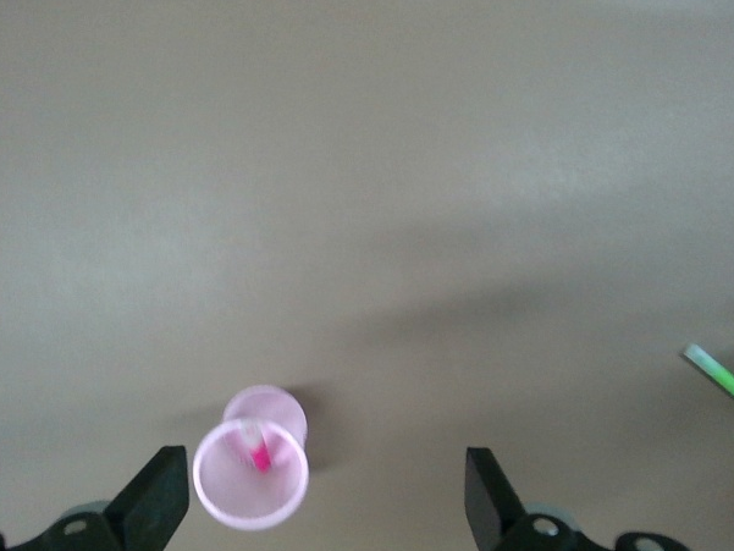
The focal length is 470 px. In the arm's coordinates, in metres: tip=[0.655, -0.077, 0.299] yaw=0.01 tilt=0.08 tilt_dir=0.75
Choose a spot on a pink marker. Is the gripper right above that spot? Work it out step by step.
Pink marker: at (260, 457)
Going straight down, the gripper lands at: (329, 350)
Error right in the image: about -0.068 m
Error up in the image: about -0.098 m
Image right, in the arm's axes = (cos(yaw), sin(yaw)) = (cos(0.01), sin(0.01)) = (1.000, 0.010)
Image up, in the arm's axes = (-sin(yaw), cos(yaw)) = (-0.010, 1.000)
Move = error right * image right + error up * image up = -0.068 * (1.000, 0.010) + (-0.098) * (-0.010, 1.000) = (-0.067, -0.099) m
Goal = tip + move = (0.655, -0.077) + (-0.067, -0.099) = (0.588, -0.176) m
Distance to move = sqrt((-0.067)^2 + (-0.099)^2) = 0.120 m
Lined up (within 0.02 m)? 0.120 >= 0.02, so no
